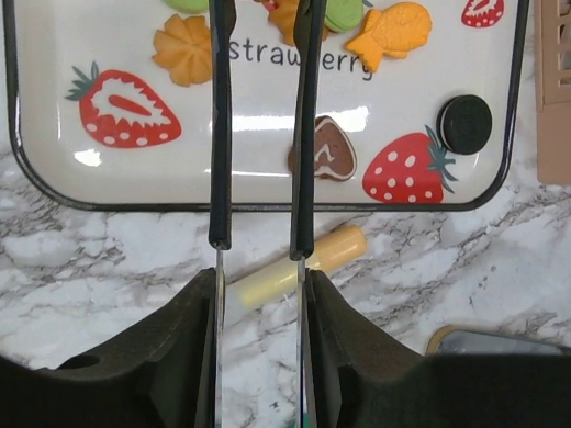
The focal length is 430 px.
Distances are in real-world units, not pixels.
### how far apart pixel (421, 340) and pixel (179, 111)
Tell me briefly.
About 10.7 in.

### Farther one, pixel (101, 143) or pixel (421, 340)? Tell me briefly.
Farther: pixel (421, 340)

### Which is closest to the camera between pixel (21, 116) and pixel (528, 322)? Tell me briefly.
Pixel (21, 116), I think.

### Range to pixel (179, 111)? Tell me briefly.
Approximately 10.8 in.

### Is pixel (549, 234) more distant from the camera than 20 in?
No.

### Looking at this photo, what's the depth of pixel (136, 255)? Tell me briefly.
Roughly 11.1 in from the viewpoint.

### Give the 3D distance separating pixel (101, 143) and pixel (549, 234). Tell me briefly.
Around 15.4 in.

